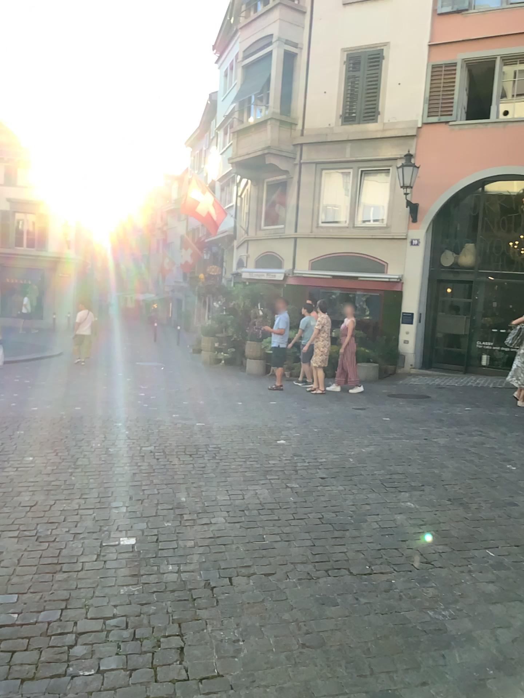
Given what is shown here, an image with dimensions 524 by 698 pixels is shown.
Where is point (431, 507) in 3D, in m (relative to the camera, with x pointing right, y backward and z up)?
(1.23, -4.23, -1.20)

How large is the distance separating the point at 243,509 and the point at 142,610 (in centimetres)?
144

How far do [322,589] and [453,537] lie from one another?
1178 mm

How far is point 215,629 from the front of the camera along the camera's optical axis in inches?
98.1

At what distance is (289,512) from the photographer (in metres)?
4.00

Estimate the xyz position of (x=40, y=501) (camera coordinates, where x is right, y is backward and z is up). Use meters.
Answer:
(-1.51, -4.02, -1.10)

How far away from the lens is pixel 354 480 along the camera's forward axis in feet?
15.8

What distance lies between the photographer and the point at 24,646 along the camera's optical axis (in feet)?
7.69

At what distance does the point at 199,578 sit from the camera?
2.98 meters

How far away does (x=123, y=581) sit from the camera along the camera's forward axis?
2.92m

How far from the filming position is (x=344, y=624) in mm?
2559

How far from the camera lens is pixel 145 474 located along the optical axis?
470 cm

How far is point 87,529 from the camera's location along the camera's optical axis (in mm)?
3578

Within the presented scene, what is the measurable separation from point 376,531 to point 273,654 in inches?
61.2

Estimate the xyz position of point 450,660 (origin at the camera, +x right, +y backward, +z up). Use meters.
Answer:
(0.75, -2.31, -1.26)
